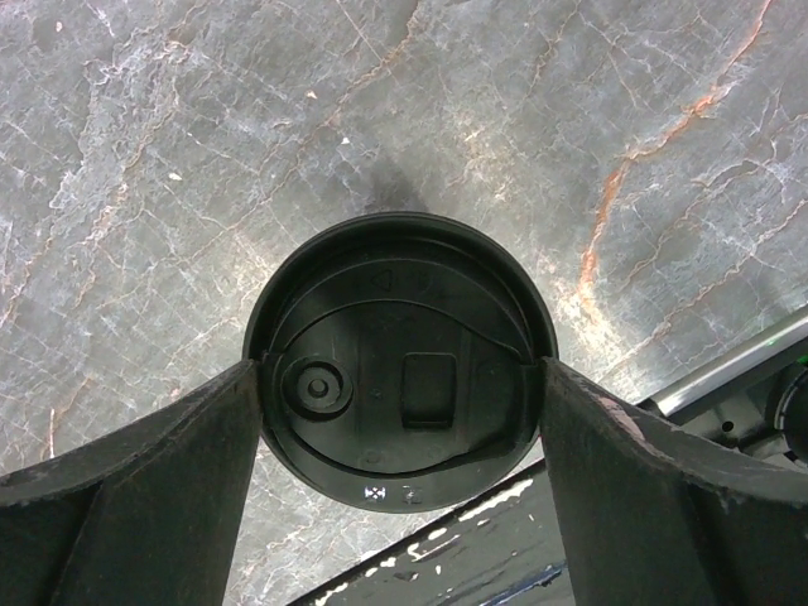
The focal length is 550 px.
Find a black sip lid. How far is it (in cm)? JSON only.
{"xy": [398, 337], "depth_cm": 14.0}
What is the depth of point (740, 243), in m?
0.263
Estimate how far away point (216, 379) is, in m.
0.129
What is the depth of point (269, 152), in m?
0.246
